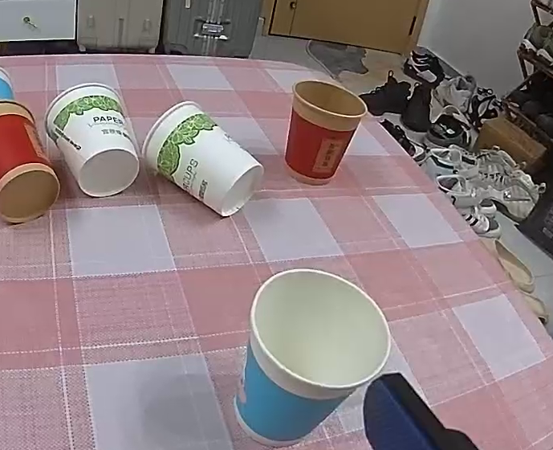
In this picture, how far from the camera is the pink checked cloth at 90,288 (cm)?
32.7 centimetres

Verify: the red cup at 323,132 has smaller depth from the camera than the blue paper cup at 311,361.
Nope

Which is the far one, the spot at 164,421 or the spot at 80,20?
The spot at 80,20

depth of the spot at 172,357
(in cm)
30.4 centimetres

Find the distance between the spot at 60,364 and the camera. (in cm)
27.4 centimetres

